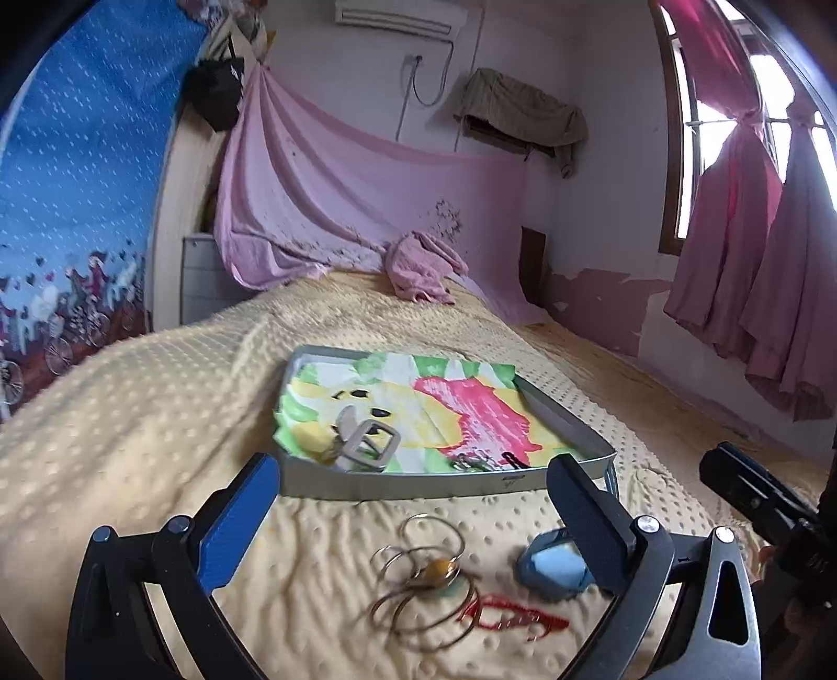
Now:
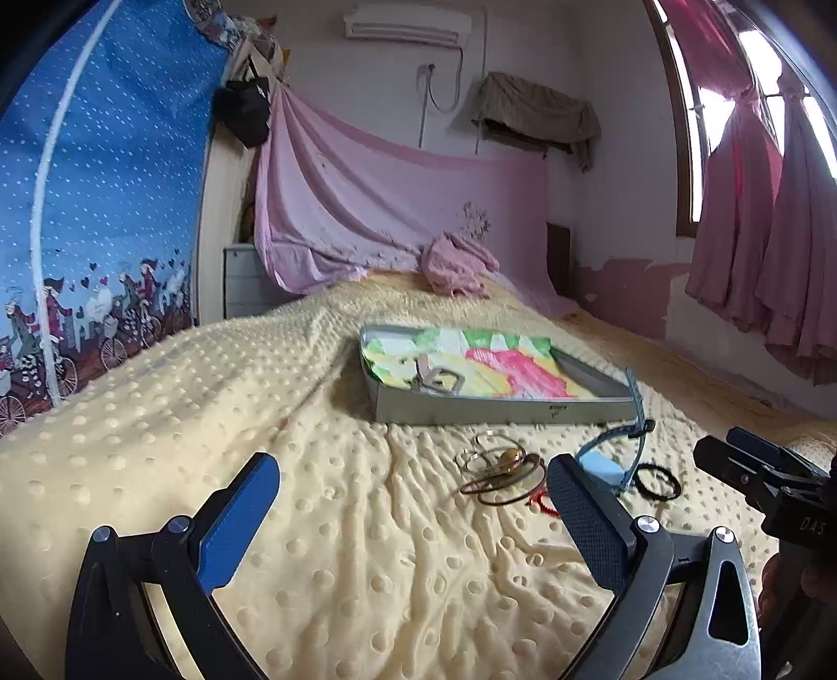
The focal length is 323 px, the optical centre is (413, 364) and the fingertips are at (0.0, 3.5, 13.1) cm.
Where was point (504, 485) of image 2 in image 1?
[431, 596]
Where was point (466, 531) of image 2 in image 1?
[376, 659]
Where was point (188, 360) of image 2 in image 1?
[91, 401]
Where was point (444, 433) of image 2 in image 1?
[367, 516]
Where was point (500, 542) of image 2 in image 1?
[419, 666]
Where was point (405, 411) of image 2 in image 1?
[318, 487]
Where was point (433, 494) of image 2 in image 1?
[338, 613]
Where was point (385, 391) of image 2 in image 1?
[292, 464]
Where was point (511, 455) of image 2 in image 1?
[441, 569]
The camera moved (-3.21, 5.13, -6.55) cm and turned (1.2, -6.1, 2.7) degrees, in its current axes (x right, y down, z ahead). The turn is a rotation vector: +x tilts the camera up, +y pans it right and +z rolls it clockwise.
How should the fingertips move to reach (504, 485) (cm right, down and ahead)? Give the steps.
Same point in image 1: (431, 596)
Lens distortion: too large to triangulate
Depth by eye ≈ 20.8 cm
Right of the camera ≈ 6.4 cm
Down from the camera ≈ 8.4 cm
Offset = (right, down, depth) - fingertips = (6.4, 8.4, 20.8) - (0.0, 3.5, 13.1) = (6.4, 4.9, 7.7) cm
Would closing now pinch that exact spot? no
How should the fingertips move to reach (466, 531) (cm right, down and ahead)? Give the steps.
Same point in image 1: (376, 659)
Lens distortion: too large to triangulate
Depth by eye ≈ 17.2 cm
Right of the camera ≈ 3.2 cm
Down from the camera ≈ 10.0 cm
Offset = (right, down, depth) - fingertips = (3.2, 10.0, 17.2) - (0.0, 3.5, 13.1) = (3.2, 6.5, 4.1) cm
Would closing now pinch that exact spot? no
